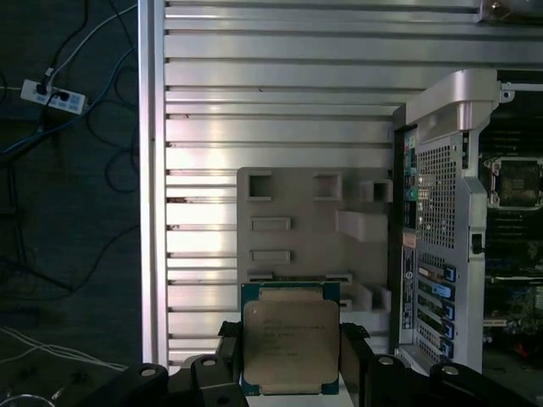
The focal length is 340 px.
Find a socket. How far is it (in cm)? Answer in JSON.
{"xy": [74, 105], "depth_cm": 125.2}
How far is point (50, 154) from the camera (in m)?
1.26
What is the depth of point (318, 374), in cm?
14.3
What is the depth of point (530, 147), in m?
0.47
